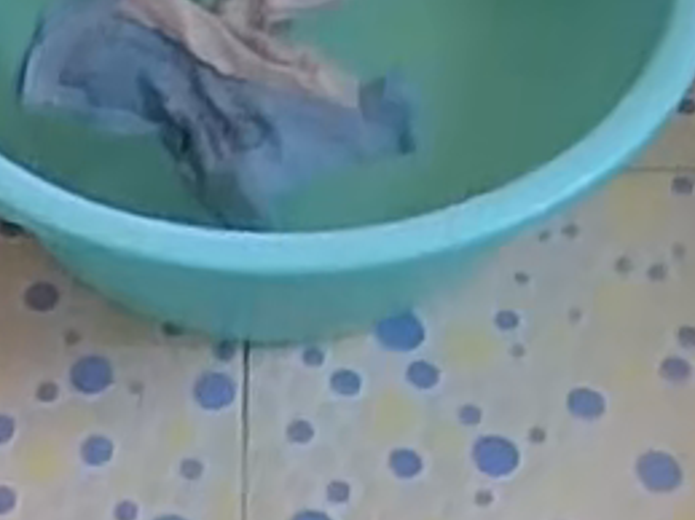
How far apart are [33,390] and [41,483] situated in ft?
0.20

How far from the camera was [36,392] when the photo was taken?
0.91m

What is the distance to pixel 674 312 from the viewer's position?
0.96m

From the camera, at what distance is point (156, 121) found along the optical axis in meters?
0.83

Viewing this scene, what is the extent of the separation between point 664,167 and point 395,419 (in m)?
0.25

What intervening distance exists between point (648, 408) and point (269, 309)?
0.724 ft

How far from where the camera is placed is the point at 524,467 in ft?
2.96

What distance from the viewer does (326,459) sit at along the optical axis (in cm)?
89.7

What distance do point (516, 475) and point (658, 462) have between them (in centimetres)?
7.7

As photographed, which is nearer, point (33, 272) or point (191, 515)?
point (191, 515)

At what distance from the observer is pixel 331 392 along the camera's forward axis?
3.025 feet

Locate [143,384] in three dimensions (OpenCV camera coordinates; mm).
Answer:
(-117, 72, 914)

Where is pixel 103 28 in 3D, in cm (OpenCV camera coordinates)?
(-13.0, -12.4, 83.7)

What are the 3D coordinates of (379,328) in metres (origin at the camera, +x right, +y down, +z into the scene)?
(0.018, 0.040, 0.950)

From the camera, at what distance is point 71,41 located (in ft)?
2.74

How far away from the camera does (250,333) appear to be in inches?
36.84

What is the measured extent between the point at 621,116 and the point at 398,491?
0.24 metres

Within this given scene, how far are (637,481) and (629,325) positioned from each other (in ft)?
0.33

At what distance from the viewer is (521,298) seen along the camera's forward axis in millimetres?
970
